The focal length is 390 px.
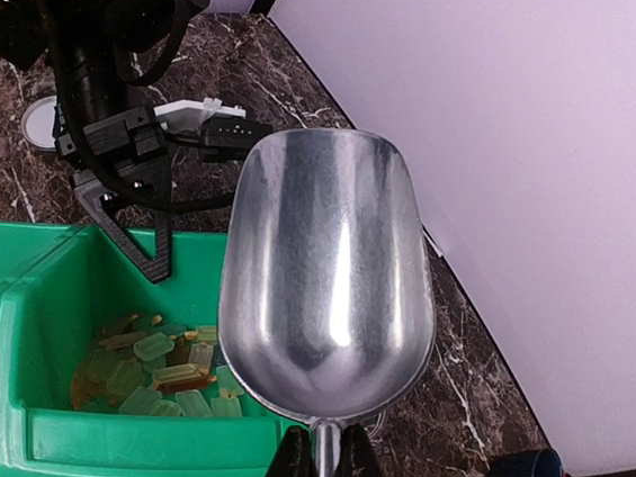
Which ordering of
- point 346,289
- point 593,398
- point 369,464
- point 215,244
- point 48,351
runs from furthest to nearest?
point 593,398 > point 215,244 > point 48,351 > point 346,289 > point 369,464

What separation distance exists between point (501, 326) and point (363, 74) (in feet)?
1.642

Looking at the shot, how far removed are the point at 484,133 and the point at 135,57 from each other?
530mm

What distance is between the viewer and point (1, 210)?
307mm

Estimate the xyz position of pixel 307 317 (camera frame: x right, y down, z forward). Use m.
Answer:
(-0.003, 0.020, 0.095)

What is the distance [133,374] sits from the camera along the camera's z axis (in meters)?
0.202

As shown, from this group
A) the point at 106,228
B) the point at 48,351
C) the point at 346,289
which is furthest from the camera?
the point at 106,228

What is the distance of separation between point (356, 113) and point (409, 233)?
612mm

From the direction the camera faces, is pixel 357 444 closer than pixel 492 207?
Yes

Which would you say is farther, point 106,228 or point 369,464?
point 106,228

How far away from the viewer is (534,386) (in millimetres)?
578

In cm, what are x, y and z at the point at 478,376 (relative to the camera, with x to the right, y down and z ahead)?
(25.0, 21.3, 53.7)

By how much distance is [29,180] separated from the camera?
1.107ft

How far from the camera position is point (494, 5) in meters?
0.440

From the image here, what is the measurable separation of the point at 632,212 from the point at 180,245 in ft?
1.759

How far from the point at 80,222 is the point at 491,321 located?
0.625 m

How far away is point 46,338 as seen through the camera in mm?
132

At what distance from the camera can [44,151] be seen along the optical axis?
0.359 meters

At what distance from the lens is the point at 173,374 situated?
0.210m

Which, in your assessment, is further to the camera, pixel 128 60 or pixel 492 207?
pixel 492 207

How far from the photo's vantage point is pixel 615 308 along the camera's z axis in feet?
1.464

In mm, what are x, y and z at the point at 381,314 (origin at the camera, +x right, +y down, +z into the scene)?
(16, 19, 97)

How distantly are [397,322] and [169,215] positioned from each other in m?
0.189
